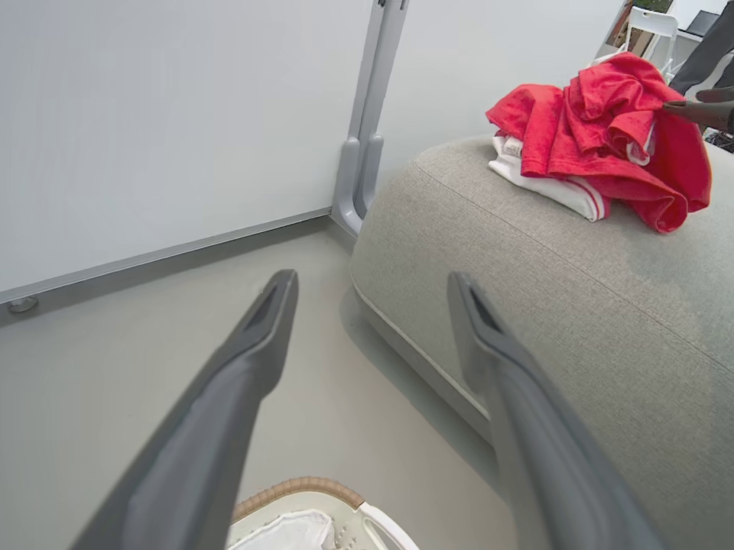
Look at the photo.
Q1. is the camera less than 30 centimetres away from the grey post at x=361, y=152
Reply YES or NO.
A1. NO

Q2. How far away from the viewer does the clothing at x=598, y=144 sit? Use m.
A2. 0.370

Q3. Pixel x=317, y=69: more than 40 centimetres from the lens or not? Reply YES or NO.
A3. YES

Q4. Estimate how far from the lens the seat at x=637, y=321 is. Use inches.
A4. 13.4

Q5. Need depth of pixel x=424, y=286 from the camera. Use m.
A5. 0.470

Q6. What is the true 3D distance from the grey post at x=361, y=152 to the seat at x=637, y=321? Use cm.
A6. 58.2

